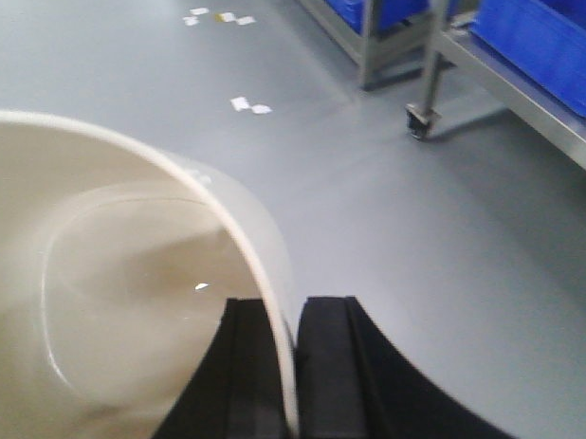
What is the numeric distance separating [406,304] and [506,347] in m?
0.242

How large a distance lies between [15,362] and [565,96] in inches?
47.53

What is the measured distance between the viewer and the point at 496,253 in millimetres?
1268

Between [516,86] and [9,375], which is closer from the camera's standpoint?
[9,375]

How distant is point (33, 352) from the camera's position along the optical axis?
220mm

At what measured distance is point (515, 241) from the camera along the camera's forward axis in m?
1.288

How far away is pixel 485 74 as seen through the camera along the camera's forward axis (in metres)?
1.220

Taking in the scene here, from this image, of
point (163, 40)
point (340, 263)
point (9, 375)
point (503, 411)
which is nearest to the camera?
point (9, 375)

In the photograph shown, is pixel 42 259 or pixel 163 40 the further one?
pixel 163 40

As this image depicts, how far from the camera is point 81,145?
152 millimetres

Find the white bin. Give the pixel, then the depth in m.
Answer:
(112,266), 0.222 m

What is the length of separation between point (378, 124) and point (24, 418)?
152.3 centimetres

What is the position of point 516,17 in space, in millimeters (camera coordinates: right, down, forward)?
(543, -492, 1136)

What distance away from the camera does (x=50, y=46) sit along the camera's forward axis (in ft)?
6.679

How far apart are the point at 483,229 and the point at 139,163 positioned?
1.298m

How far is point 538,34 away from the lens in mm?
1098

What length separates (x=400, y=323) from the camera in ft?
3.787

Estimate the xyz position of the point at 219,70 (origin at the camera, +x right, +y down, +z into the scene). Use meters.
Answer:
(-0.294, -0.597, 1.862)
